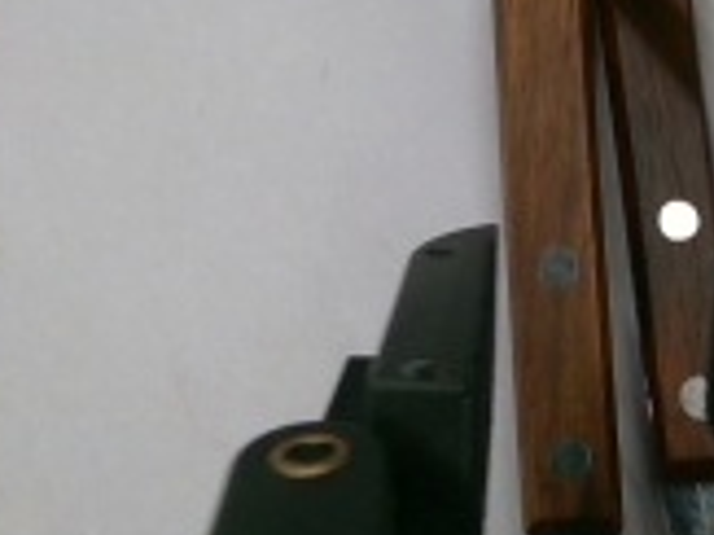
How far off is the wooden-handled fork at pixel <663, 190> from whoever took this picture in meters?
0.135 meters

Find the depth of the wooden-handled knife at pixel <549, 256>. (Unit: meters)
0.135 meters

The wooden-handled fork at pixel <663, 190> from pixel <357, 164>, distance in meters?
0.050 meters

